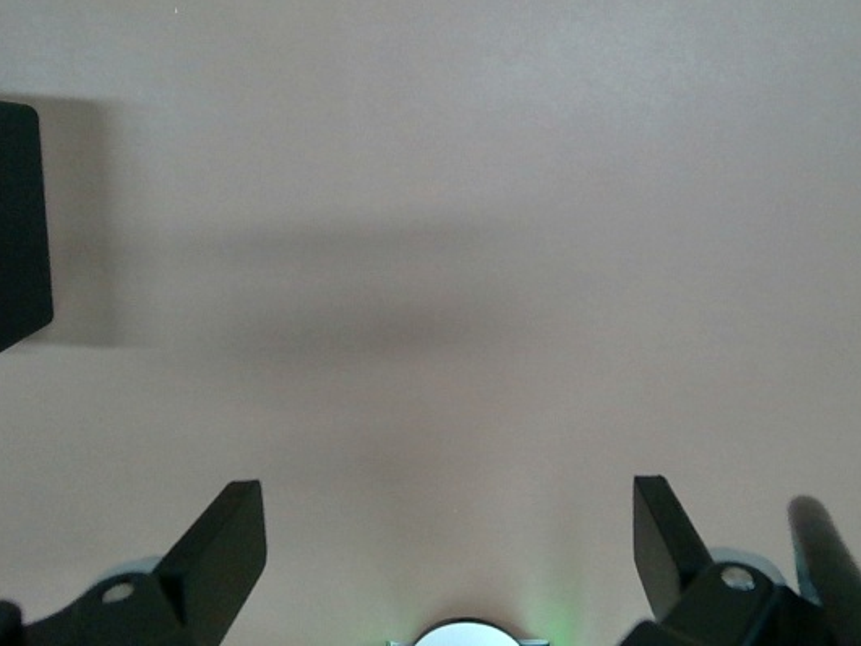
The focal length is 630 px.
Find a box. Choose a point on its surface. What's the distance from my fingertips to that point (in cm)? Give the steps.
Where the fingertips would meet: pixel (449, 487), depth ≈ 16.4 cm
Box: pixel (0, 232), depth ≈ 54.8 cm
Forward = object depth - fingertip depth = 54.8 - 16.4 = 38.4 cm
Right of the fingertips ≈ -42.1 cm
Down from the fingertips ≈ -8.3 cm
Distance = √(forward² + right² + down²) = √(38.4² + (-42.1)² + (-8.3)²) = 57.6 cm
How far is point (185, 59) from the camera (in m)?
0.596
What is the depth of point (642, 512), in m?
0.141
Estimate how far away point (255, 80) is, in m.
0.599
